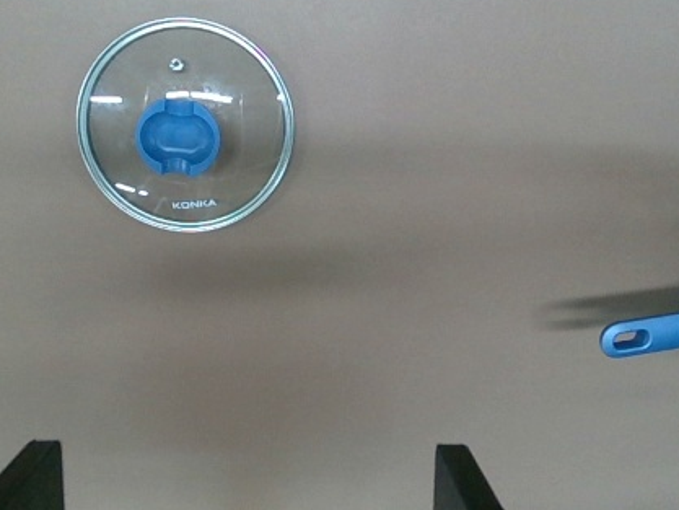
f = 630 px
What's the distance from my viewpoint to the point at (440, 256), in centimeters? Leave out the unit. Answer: 56.2
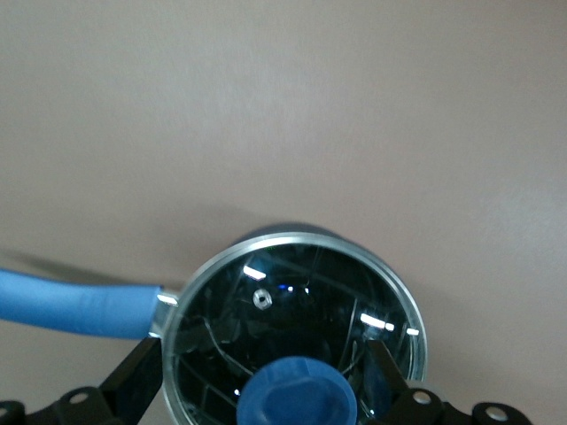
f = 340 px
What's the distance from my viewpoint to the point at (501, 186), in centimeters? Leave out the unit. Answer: 29.0
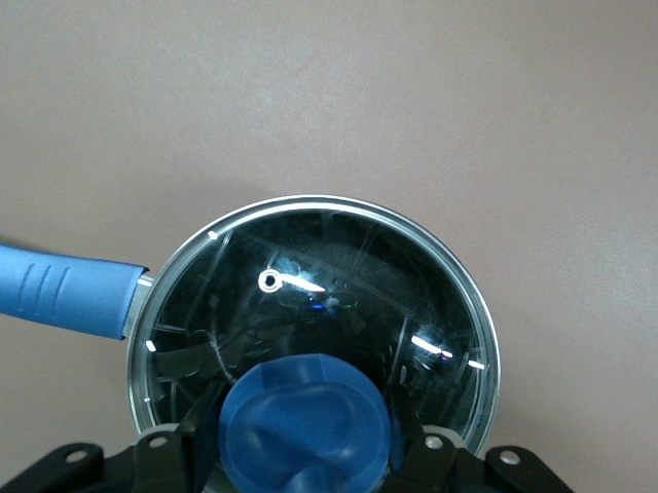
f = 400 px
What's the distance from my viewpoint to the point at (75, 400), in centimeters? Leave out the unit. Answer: 27.6
